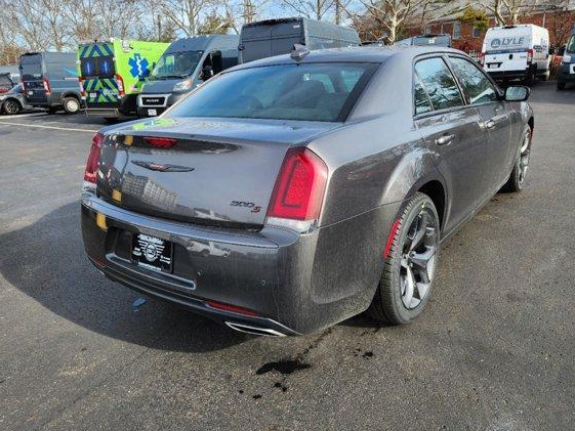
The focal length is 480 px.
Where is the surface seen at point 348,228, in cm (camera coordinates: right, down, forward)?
(28, 6, 215)

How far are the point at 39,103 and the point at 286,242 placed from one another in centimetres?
2083

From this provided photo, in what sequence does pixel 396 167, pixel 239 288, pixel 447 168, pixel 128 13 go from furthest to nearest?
pixel 128 13 > pixel 447 168 > pixel 396 167 > pixel 239 288

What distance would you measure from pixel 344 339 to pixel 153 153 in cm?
142

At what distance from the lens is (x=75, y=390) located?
7.37 feet

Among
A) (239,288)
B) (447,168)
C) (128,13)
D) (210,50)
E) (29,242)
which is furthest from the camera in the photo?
(128,13)

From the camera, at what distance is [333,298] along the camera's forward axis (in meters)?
2.18

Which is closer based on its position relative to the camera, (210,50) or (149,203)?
(149,203)

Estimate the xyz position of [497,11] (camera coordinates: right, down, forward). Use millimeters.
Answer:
(11850, -11517, 27205)

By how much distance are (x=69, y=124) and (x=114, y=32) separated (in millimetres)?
40574

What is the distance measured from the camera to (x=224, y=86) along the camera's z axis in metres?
3.26

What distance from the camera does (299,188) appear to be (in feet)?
6.50

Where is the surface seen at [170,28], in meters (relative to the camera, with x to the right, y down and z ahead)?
(-10.94, -17.55, 44.07)

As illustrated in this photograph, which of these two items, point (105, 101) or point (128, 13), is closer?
point (105, 101)

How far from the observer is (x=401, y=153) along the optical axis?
2491mm

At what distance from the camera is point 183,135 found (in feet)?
7.44

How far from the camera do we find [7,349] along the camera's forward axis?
2596mm

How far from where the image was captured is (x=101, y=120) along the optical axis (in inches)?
643

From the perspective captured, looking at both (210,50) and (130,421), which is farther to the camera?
(210,50)

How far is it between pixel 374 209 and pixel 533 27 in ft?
66.9

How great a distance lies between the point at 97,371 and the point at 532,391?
6.80 feet

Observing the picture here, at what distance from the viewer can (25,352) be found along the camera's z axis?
2561 mm

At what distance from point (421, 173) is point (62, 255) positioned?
2973 mm
